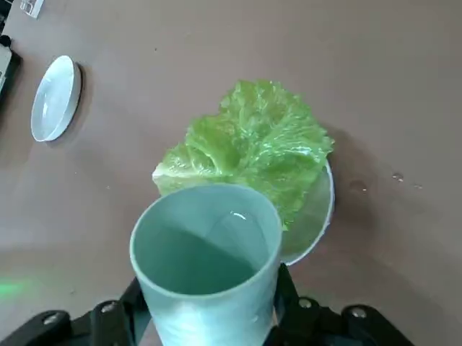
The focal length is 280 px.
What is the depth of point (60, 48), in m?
0.64
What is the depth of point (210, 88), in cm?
34.1
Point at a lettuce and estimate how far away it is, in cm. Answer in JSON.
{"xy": [263, 143], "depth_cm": 21.6}
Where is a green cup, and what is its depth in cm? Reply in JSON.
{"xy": [206, 241], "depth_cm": 15.4}
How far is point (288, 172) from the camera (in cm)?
21.4
